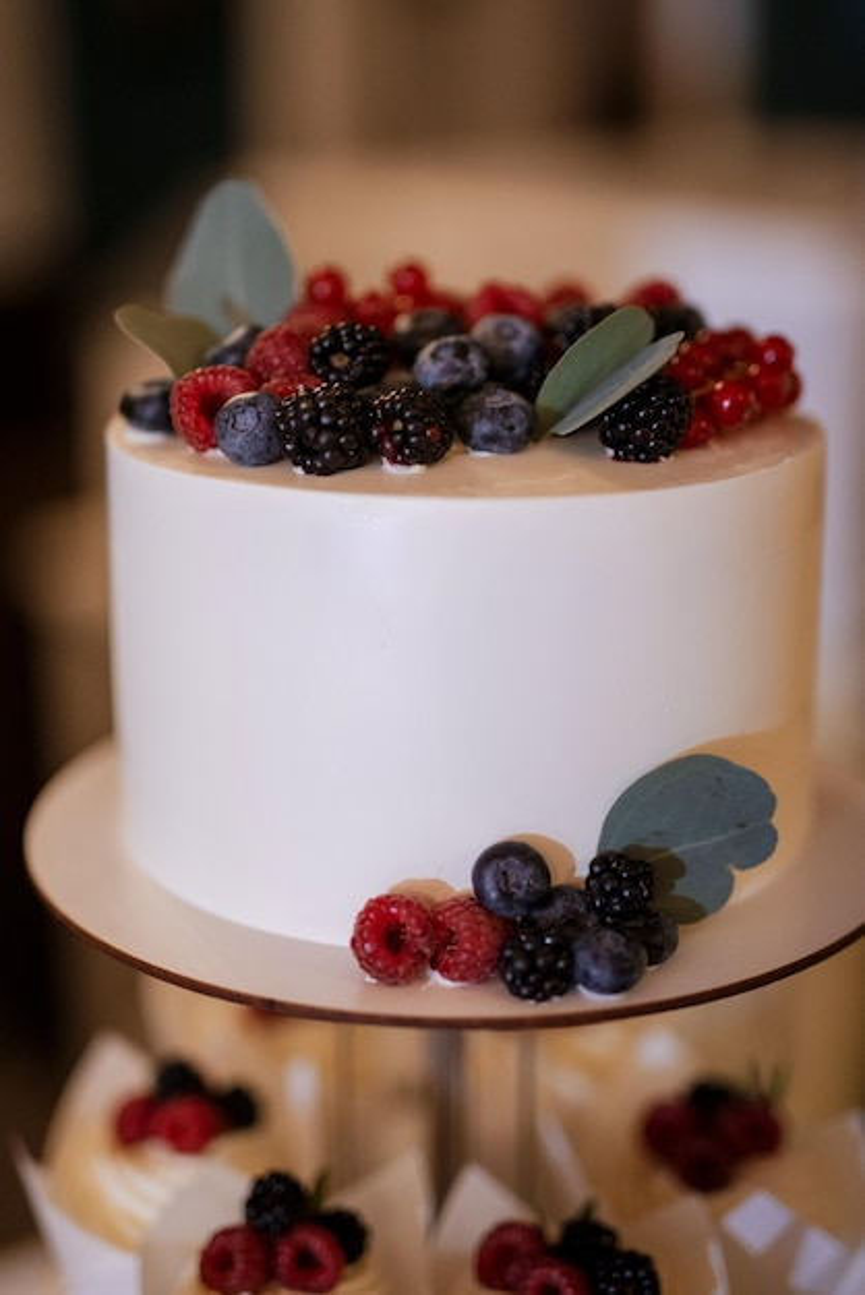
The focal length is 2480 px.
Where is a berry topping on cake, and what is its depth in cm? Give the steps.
Location: (712, 1130)
Opposite edges: (646, 1147), (779, 1113)
Apparent size = √((779 - 646)² + (1147 - 1113)²) = 137 px
Actual size ≈ 3.6 cm
Distance = focal length × actual size / apparent size = 2480 × 3.6 / 137 = 65.2 cm
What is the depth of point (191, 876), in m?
0.572
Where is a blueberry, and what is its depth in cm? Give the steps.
Location: (495, 420)
Opposite edges: (454, 414), (537, 427)
Apparent size = √((537 - 454)² + (427 - 414)²) = 84 px
Actual size ≈ 1.9 cm
Distance = focal length × actual size / apparent size = 2480 × 1.9 / 84 = 56.1 cm
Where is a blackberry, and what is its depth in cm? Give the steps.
Location: (325, 429)
Opposite edges: (323, 383), (330, 474)
Apparent size = √((330 - 323)² + (474 - 383)²) = 91 px
Actual size ≈ 2.0 cm
Distance = focal length × actual size / apparent size = 2480 × 2.0 / 91 = 54.5 cm
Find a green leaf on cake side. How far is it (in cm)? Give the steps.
Location: (694, 830)
Opposite edges: (601, 849), (772, 795)
Apparent size = √((772 - 601)² + (849 - 795)²) = 179 px
Actual size ≈ 3.9 cm
Distance = focal length × actual size / apparent size = 2480 × 3.9 / 179 = 54.0 cm
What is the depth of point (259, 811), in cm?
55.3
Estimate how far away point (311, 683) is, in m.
0.539
